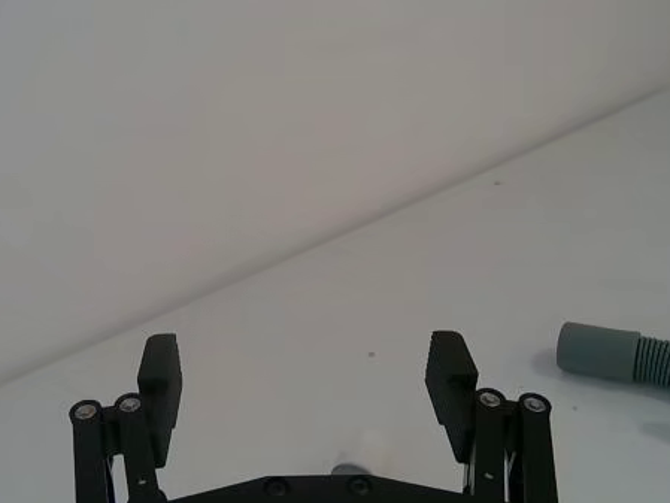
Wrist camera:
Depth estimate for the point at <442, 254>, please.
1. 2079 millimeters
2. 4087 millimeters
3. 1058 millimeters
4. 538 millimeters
4. 538 millimeters
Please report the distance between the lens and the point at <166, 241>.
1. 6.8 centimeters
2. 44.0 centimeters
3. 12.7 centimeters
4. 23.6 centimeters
2. 44.0 centimeters
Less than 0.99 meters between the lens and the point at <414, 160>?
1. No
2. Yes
2. Yes
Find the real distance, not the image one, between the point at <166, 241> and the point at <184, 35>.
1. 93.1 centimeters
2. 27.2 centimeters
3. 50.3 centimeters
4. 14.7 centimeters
4. 14.7 centimeters
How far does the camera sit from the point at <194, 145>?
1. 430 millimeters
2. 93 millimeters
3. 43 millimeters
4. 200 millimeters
1. 430 millimeters
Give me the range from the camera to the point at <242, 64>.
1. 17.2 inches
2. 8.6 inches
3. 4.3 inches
1. 17.2 inches
